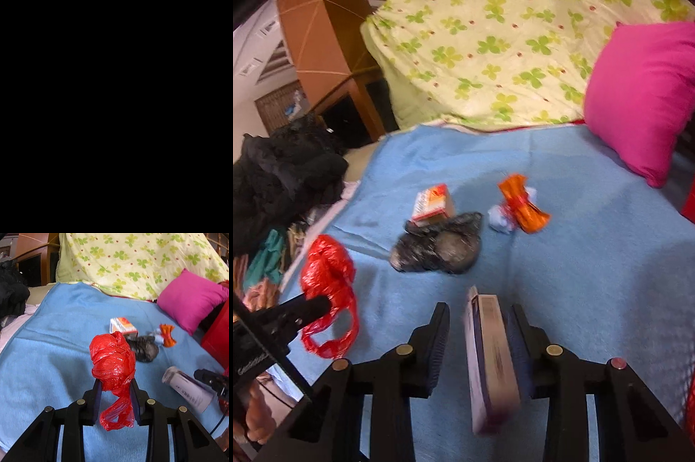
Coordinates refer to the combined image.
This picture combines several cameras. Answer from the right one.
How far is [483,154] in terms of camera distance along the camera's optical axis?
496 millimetres

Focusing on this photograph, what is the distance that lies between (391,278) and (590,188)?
313 millimetres

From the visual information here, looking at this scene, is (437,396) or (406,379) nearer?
(406,379)

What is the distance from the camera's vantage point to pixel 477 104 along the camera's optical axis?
70.2cm

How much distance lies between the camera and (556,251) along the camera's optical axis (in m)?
0.222

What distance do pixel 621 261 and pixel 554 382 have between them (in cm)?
18.9

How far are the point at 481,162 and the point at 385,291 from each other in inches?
13.11

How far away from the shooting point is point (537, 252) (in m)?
0.228

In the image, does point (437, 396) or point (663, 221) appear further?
point (663, 221)

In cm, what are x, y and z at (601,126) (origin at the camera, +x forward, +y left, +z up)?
(35.3, -28.2, 22.9)

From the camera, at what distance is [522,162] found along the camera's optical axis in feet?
1.319

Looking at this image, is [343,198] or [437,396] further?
[343,198]

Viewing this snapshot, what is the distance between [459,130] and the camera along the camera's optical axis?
645mm

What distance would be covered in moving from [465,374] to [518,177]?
200 millimetres

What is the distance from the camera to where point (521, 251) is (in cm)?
23.4

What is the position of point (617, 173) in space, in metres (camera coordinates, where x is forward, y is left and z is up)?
(0.292, -0.255, 0.104)

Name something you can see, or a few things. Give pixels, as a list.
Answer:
- lavender box (491, 359)

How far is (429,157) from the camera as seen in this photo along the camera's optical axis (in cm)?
58.4
